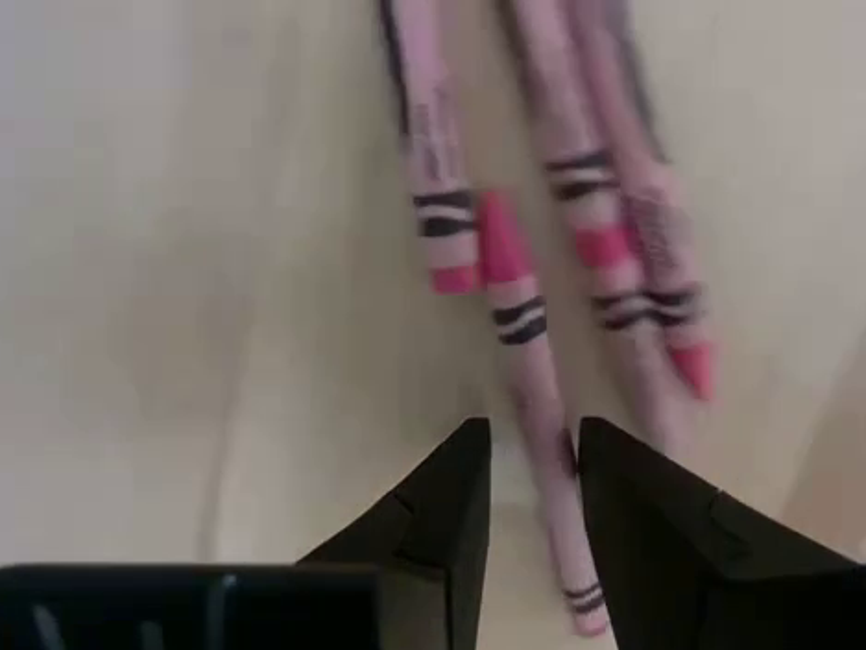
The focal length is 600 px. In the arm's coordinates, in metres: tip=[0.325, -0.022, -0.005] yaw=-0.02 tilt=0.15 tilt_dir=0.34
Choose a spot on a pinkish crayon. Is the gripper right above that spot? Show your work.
Pinkish crayon: pixel (444, 205)
Where the gripper would land: (540, 437)
Offset right in the picture ≈ -0.018 m
Offset up in the picture ≈ 0.042 m
Picture right, in the arm's axes = (cos(yaw), sin(yaw)) = (cos(-0.02), sin(-0.02)) = (1.000, -0.020)
Picture up, in the arm's axes = (-sin(yaw), cos(yaw)) = (0.020, 1.000)
Move = offset right · picture right + offset up · picture up = -0.018 · (1.000, -0.020) + 0.042 · (0.020, 1.000) = (-0.017, 0.042) m
New position = tip + move = (0.325, -0.022) + (-0.017, 0.042) = (0.308, 0.020) m
Distance to move = √((-0.017)² + 0.042²) = 0.045 m
Lined up (within 0.02 m)? 0.045 ≥ 0.02, so no
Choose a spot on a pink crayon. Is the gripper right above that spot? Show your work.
Pink crayon: pixel (514, 292)
Where the gripper would land: (540, 437)
Offset right in the picture ≈ -0.006 m
Offset up in the picture ≈ 0.028 m
Picture right, in the arm's axes = (cos(yaw), sin(yaw)) = (cos(-0.02), sin(-0.02)) = (1.000, -0.020)
Picture up, in the arm's axes = (-sin(yaw), cos(yaw)) = (0.020, 1.000)
Move = offset right · picture right + offset up · picture up = -0.006 · (1.000, -0.020) + 0.028 · (0.020, 1.000) = (-0.005, 0.028) m
New position = tip + move = (0.325, -0.022) + (-0.005, 0.028) = (0.320, 0.006) m
Distance to move = √((-0.005)² + 0.028²) = 0.028 m
Lined up (within 0.02 m)? 0.028 ≥ 0.02, so no
